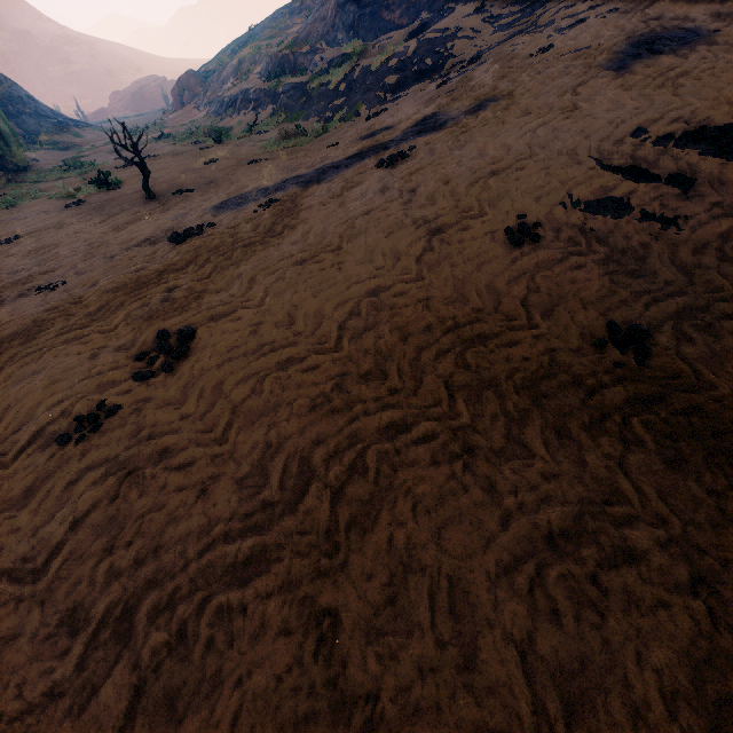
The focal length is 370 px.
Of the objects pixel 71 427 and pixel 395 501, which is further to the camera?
pixel 71 427

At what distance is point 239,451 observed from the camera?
3.04 meters

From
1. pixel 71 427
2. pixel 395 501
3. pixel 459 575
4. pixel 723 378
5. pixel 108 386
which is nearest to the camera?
pixel 459 575

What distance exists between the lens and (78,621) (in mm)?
2230

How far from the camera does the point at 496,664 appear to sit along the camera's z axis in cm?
178

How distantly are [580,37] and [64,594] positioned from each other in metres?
11.7

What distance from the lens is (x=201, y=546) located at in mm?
2471

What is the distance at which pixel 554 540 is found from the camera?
2.20 m

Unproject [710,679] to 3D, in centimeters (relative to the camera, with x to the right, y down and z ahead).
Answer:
(156, 142, 166)

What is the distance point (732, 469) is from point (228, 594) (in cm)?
328

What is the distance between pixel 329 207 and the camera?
6.29 meters

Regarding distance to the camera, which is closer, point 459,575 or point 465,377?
point 459,575

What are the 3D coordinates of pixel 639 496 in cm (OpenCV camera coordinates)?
(173, 82, 232)

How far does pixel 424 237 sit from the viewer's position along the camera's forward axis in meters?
4.88

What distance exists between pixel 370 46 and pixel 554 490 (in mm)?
22209

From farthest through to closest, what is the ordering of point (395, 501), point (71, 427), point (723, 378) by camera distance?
1. point (71, 427)
2. point (723, 378)
3. point (395, 501)

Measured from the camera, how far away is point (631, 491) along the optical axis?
231 cm

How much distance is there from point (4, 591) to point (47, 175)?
21.6 meters

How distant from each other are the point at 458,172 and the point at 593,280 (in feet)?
9.43

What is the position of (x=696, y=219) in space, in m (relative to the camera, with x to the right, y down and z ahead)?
(3.79, -1.69, 4.20)

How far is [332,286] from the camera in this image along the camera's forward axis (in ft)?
15.0

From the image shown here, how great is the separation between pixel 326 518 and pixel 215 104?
3553 cm

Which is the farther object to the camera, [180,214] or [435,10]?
[435,10]
